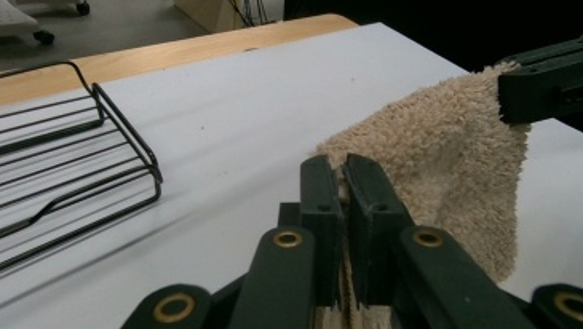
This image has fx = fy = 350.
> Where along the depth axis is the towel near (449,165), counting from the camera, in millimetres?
Approximately 145 mm.
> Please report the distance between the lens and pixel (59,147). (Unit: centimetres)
Approximately 29.2 cm.
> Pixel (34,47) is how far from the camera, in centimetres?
Approximately 146.8 cm.
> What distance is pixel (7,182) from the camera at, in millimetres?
Approximately 262 mm.
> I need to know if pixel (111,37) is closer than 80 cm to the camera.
No.
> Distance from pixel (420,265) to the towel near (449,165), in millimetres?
Approximately 97 mm.
